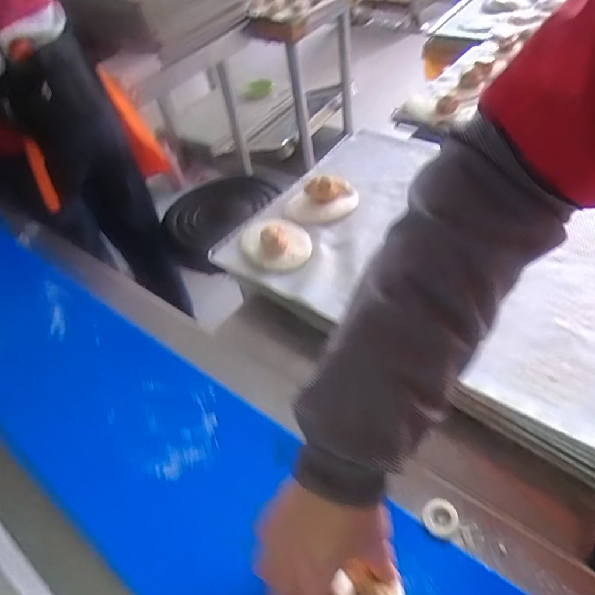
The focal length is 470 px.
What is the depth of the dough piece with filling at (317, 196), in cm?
70.1
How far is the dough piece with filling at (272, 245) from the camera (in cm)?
65.5
